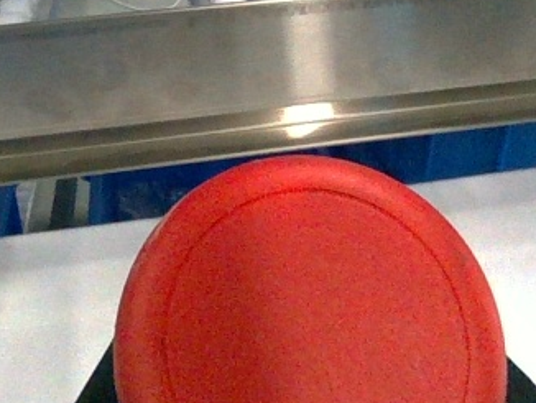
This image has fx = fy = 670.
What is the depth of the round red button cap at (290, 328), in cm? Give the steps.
Real span ≈ 3.9 cm
Endpoints: (117, 328), (500, 328)
Apparent span = 500 - 117 = 383 px
Depth = focal length * real span / apparent span = 670 * 3.9 / 383 = 6.8 cm
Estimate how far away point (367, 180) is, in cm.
6.9
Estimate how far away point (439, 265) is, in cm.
6.7
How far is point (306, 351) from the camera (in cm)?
6.4
